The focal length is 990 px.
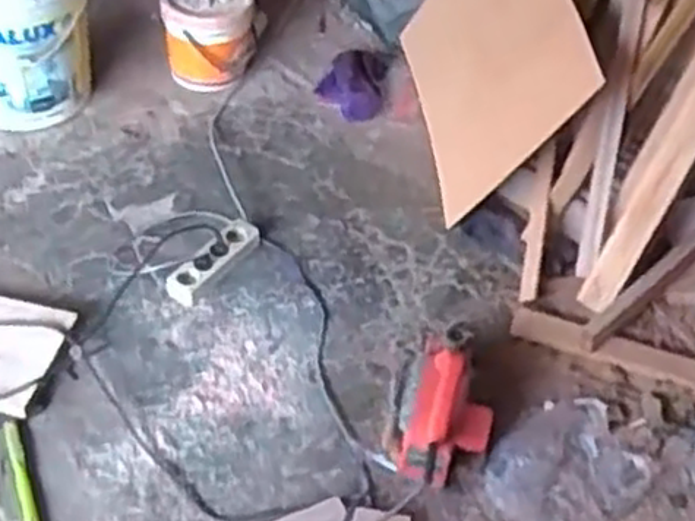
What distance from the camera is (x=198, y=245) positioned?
178.9 centimetres

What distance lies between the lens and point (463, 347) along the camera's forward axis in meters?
1.625

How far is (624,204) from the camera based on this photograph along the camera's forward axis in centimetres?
185.0

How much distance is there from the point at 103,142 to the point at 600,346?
1069 millimetres

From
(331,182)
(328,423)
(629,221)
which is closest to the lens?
(328,423)

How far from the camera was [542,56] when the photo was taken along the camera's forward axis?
75.98 inches

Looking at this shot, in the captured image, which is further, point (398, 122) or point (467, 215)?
point (398, 122)

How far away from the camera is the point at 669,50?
1884 mm

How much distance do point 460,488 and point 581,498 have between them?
0.192 meters

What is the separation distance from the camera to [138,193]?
196.6 cm

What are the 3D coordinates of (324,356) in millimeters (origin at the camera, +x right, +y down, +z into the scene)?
(-41, 165, 1729)

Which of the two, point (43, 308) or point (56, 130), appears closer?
point (43, 308)

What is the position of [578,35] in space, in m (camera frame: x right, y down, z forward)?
(0.441, -0.429, 1.871)

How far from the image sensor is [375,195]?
2.003 m

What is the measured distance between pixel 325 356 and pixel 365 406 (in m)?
0.118

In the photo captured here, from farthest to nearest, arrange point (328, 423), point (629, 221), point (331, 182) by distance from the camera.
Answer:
point (331, 182)
point (629, 221)
point (328, 423)

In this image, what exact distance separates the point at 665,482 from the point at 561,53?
0.800 metres

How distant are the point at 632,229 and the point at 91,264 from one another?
0.995m

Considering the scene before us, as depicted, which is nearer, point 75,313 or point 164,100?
point 75,313

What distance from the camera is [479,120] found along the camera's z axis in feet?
6.546

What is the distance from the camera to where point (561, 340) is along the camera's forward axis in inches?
70.07

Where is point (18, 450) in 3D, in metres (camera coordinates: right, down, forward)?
(-0.513, 0.294, 1.555)

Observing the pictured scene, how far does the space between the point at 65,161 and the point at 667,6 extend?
4.012ft
